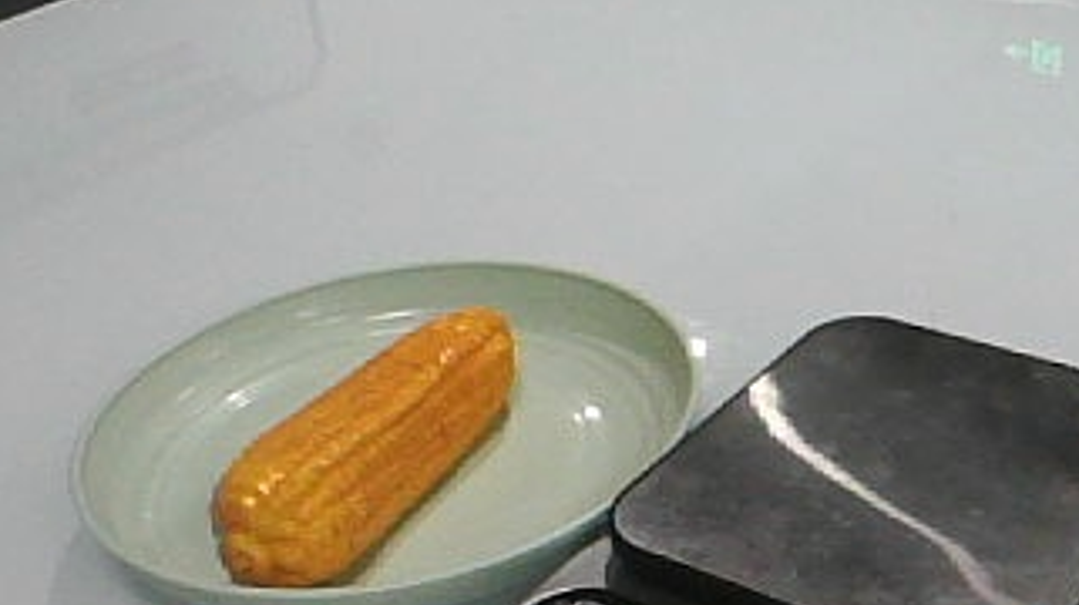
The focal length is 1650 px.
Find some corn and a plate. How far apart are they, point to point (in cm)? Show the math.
Corn: pixel (321, 485), depth ≈ 48.3 cm
Plate: pixel (606, 384), depth ≈ 58.5 cm
Difference in the image plane ≈ 7.7 cm
Depth difference = 58.5 - 48.3 = 10.2 cm
Distance = √(difference in the image plane² + depth difference²) = √(7.7² + 10.2²) = 12.8 cm
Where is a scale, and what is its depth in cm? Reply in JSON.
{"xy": [905, 495], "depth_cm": 46.6}
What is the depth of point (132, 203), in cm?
76.4
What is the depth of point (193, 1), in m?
1.016
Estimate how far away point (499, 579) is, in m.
0.470
